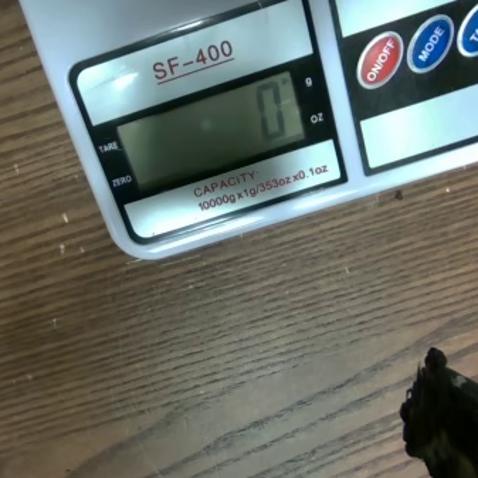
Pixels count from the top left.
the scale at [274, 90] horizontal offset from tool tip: 21 mm right.
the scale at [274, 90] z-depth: 130 mm.
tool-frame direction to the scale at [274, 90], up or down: Up.
